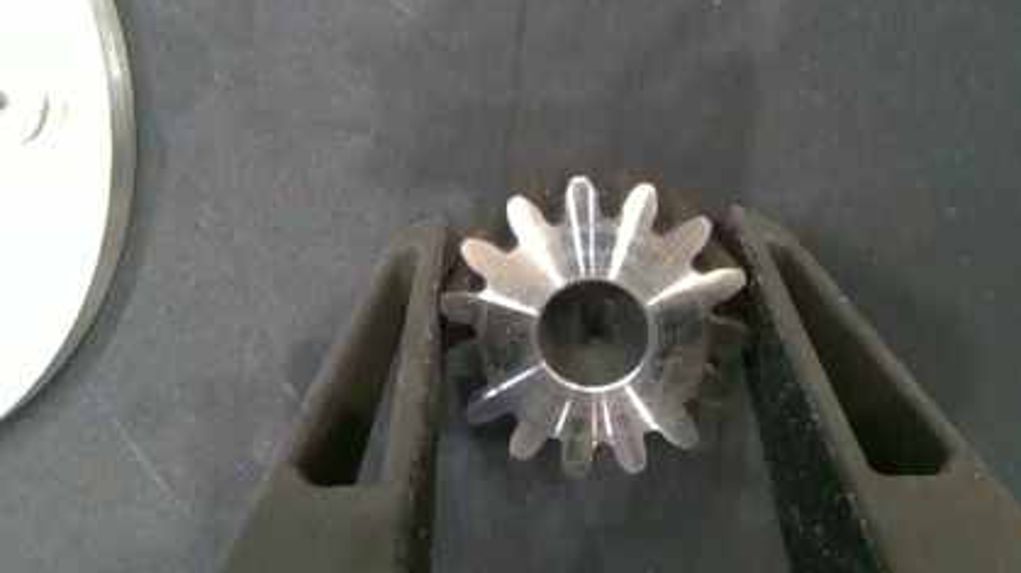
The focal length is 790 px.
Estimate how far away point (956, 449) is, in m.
0.076
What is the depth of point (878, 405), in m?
0.087
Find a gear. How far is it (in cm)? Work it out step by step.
Position in the image: (590, 320)
Edge pixels: (480, 290), (708, 360)
Size in pixels = √((708 - 480)² + (360 - 290)²) = 239 px
Actual size ≈ 3.3 cm
Distance = focal length · actual size / size in pixels = 790 · 3.3 / 239 = 10.9 cm
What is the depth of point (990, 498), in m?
0.072
